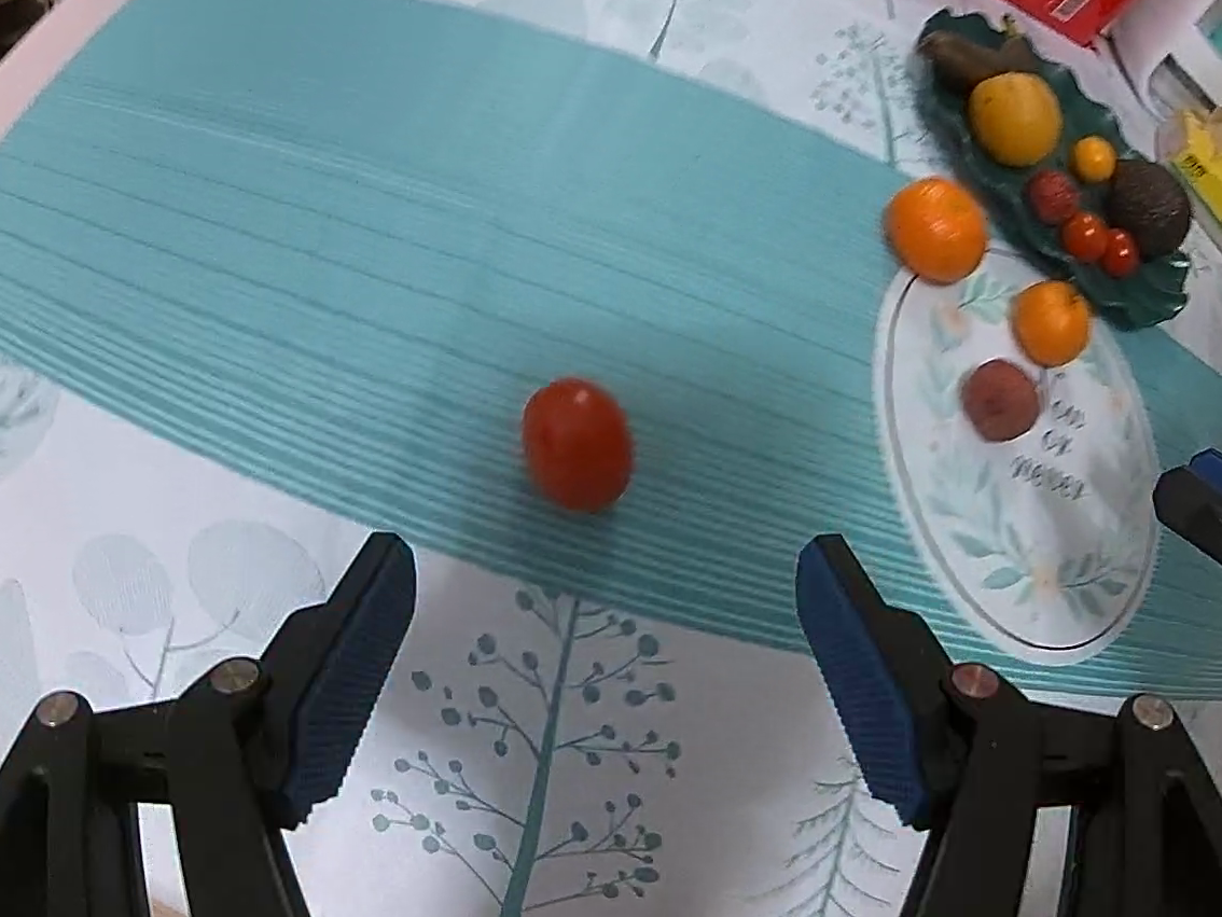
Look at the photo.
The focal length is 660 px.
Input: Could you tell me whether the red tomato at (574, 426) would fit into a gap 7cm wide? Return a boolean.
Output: true
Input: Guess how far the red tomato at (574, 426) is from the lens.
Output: 16.9cm
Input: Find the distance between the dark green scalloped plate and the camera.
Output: 29.2cm
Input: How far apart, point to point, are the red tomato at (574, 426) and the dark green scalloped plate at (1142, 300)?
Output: 35.4cm
